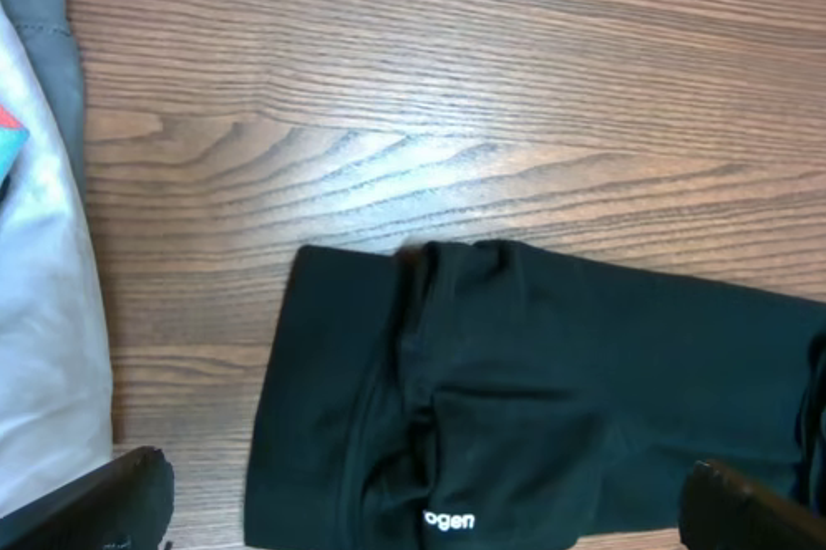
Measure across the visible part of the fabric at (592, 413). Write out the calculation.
Actual span ~ 18.6 cm
Edge pixels: (589, 262), (596, 532)
Span in pixels = sqrt((596 - 589)**2 + (532 - 262)**2) = 270 px
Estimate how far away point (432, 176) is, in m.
0.319
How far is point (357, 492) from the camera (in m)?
0.315
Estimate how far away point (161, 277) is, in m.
0.288
